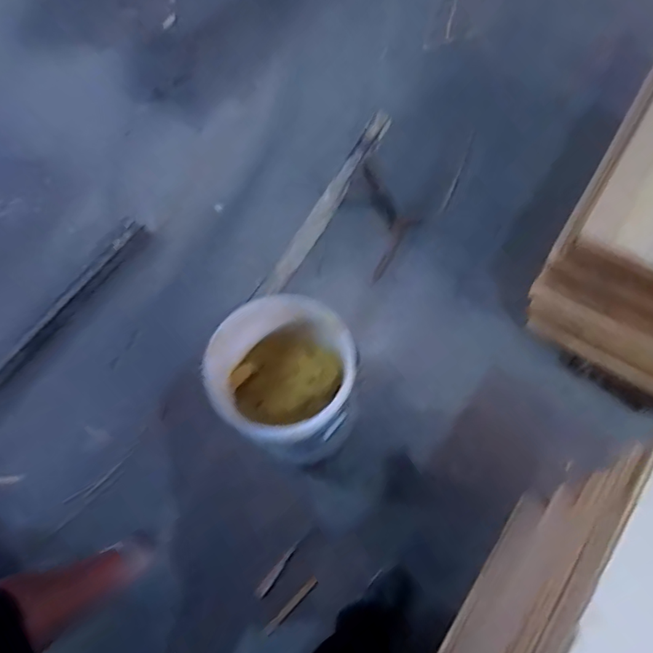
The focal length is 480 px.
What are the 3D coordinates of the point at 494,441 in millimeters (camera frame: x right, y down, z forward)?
(506, 348, 1438)

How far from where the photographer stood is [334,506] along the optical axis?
61.23 inches

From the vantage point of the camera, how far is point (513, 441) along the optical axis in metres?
1.416

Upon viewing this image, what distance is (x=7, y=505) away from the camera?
1.822m

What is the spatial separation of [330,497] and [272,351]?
0.631 m

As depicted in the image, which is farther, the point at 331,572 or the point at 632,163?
the point at 331,572

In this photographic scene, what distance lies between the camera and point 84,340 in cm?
201.2

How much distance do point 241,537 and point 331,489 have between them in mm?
339

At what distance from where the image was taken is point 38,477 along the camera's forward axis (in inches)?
75.26

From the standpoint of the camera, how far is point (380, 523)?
4.883ft

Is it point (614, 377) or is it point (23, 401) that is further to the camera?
point (23, 401)

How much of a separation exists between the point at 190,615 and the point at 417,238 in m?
1.598

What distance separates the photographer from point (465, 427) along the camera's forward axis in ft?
4.904

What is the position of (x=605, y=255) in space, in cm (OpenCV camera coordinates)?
(72.6, -18.5, 124.0)

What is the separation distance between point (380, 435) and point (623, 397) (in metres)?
0.818

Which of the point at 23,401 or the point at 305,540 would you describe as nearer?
the point at 305,540

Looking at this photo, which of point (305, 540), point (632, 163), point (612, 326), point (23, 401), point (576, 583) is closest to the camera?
point (576, 583)

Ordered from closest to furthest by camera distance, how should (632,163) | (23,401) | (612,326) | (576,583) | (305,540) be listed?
(576,583) < (632,163) < (612,326) < (305,540) < (23,401)

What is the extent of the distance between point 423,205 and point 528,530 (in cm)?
147.1

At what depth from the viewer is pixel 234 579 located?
1.522m

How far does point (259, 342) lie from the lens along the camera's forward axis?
1.221m

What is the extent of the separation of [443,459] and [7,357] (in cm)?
182.9

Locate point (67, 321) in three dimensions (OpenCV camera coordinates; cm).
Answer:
(-110.2, -2.0, 202.9)
